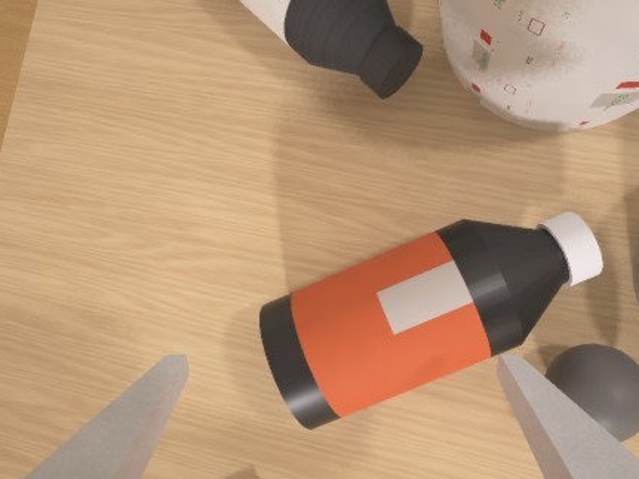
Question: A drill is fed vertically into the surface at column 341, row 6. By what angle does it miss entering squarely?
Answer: 27 degrees

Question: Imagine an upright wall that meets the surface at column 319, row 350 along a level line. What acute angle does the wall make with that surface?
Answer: 87 degrees

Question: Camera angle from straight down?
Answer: 13 degrees

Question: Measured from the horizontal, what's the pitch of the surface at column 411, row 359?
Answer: 32 degrees

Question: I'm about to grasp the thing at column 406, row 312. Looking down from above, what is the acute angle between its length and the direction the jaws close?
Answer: 23 degrees

